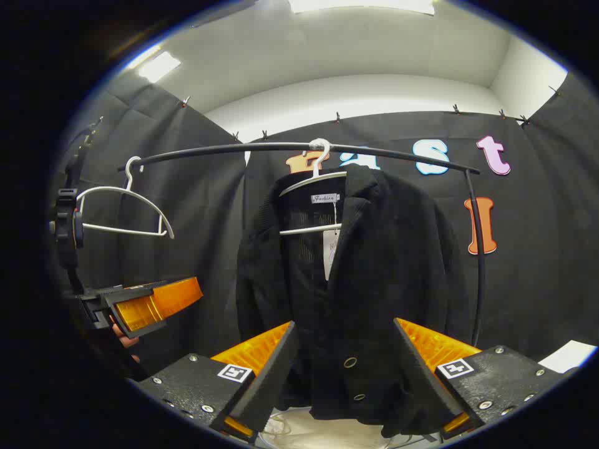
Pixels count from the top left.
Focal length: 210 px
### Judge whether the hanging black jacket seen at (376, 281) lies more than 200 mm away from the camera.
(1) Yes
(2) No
(1)

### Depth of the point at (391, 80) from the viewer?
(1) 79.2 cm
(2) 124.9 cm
(2)

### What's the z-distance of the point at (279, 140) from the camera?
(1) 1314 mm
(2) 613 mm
(1)

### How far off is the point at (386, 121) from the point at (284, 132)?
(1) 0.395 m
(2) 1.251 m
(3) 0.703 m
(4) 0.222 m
(3)

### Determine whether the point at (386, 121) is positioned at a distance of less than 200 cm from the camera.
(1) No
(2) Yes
(2)

